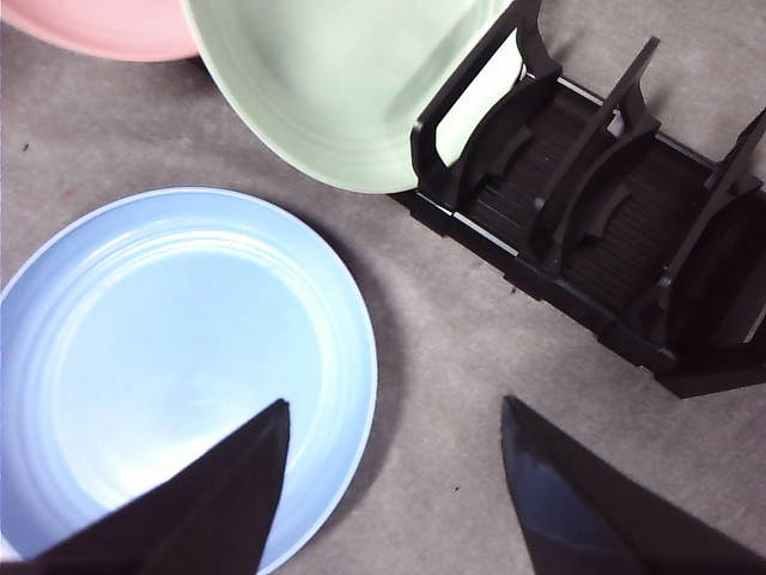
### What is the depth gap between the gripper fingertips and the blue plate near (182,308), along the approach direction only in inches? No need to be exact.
6 in.

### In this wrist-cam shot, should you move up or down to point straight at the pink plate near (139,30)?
Up.

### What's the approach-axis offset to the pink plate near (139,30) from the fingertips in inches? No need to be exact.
8 in.

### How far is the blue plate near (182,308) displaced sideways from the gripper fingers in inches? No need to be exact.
4 in to the left.

